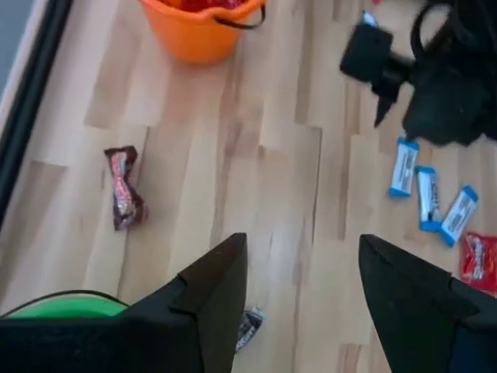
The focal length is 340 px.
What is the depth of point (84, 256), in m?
0.378
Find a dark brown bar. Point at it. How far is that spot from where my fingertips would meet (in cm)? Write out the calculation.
Where the fingertips would meet: at (305, 248), depth ~ 11.0 cm
Dark brown bar: at (123, 200), depth ~ 37.7 cm
Ahead = object depth - fingertip depth = 37.7 - 11.0 = 26.7 cm
Right of the fingertips ~ -18.0 cm
Down from the fingertips ~ -0.7 cm
Total distance = sqrt(ahead**2 + right**2 + down**2) = sqrt(26.7**2 + (-18.0)**2 + (-0.7)**2) = 32.2 cm
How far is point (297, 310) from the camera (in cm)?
41.6
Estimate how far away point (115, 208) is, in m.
0.381
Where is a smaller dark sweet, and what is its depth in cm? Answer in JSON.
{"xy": [247, 331], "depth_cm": 38.3}
